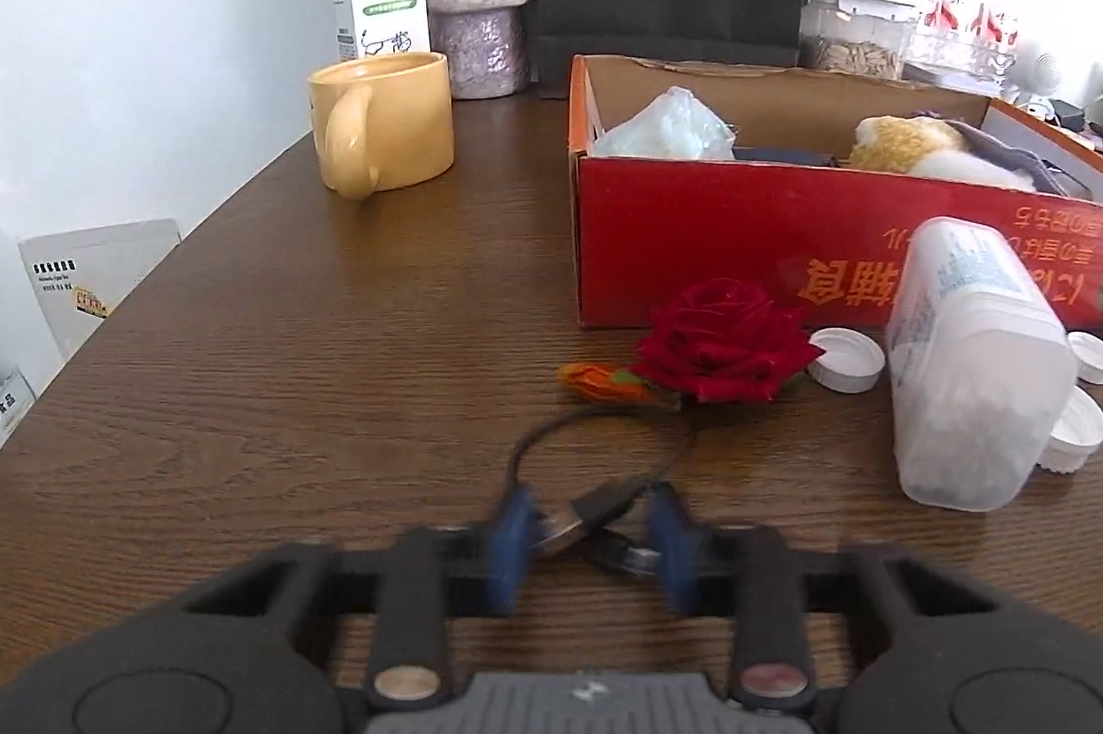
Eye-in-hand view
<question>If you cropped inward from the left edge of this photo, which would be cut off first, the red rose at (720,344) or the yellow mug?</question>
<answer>The yellow mug</answer>
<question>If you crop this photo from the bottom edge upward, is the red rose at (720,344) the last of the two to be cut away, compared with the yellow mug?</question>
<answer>No</answer>
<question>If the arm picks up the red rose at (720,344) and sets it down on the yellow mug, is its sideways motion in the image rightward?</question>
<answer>No</answer>
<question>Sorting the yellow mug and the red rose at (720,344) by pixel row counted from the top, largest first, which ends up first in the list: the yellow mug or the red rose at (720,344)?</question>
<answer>The red rose</answer>
